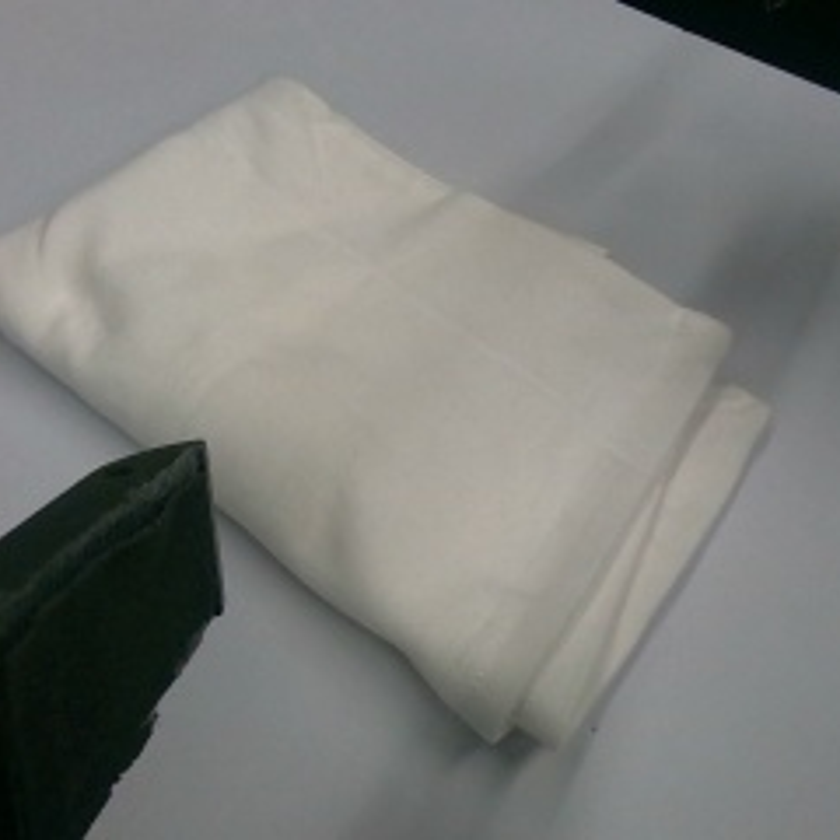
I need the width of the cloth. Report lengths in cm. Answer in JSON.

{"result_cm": 18.1}

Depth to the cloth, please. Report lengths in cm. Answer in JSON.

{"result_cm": 20.8}

